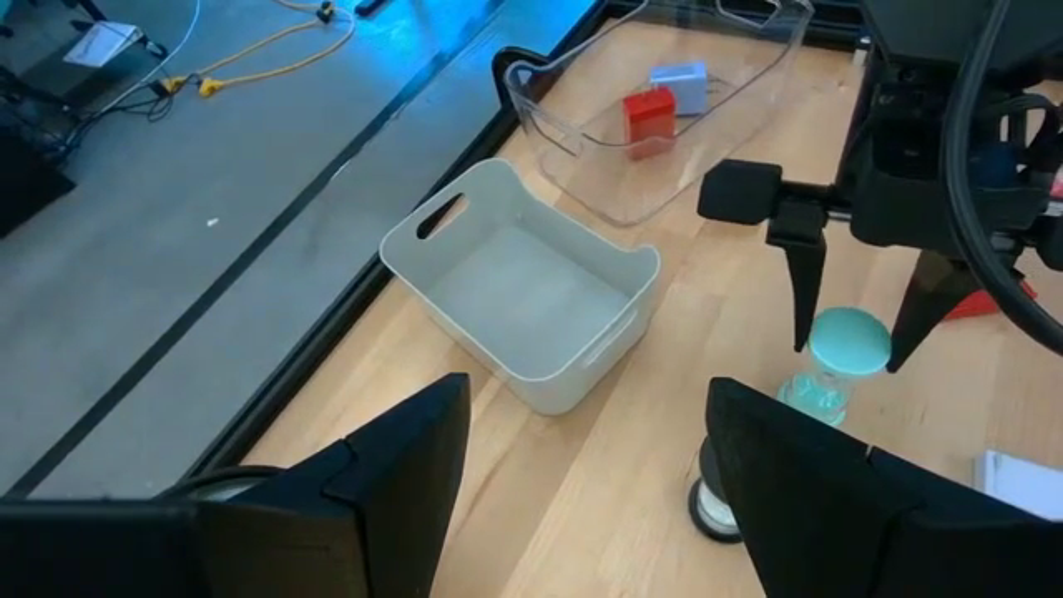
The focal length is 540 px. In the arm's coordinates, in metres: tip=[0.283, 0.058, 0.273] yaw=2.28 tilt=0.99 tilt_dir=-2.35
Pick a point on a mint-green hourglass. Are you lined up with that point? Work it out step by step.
Mint-green hourglass: pixel (851, 334)
Where the gripper would land if lowered straight down: below the image
Offset right in the image ≈ 0.148 m
Offset up in the image ≈ 0.118 m
Image right, in the arm's axes = (cos(yaw), sin(yaw)) = (cos(2.28), sin(2.28)) = (-0.651, 0.759)
Image up, in the arm's axes = (-sin(yaw), cos(yaw)) = (-0.759, -0.651)
Move = offset right × image right + offset up × image up = 0.148 × (-0.651, 0.759) + 0.118 × (-0.759, -0.651) = (-0.186, 0.036) m
New position = tip + move = (0.283, 0.058) + (-0.186, 0.036) = (0.097, 0.094) m
Length of the move = √((-0.186)² + 0.036²) = 0.189 m
Lined up (within 0.02 m)? 0.189 ≥ 0.02, so no
